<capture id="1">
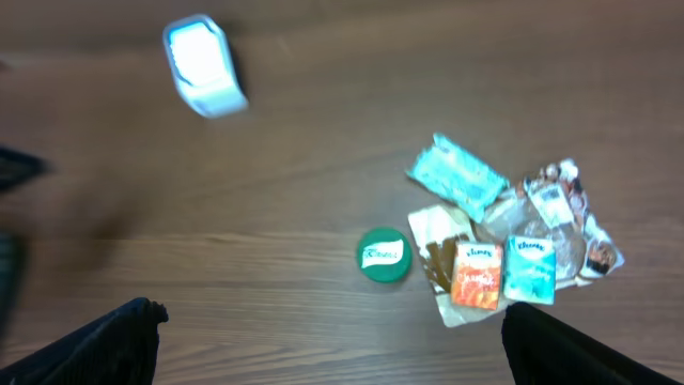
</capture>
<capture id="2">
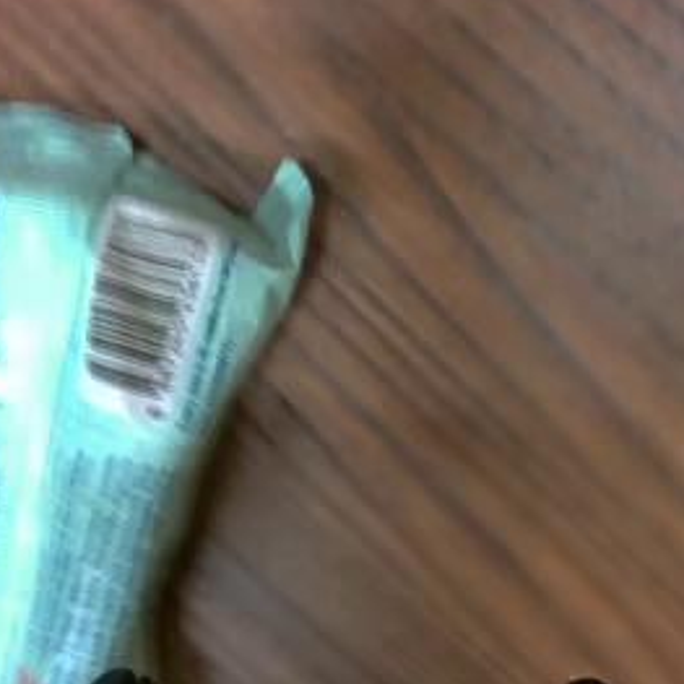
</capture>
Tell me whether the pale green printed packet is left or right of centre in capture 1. Right.
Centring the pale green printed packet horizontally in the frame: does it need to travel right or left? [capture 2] Right.
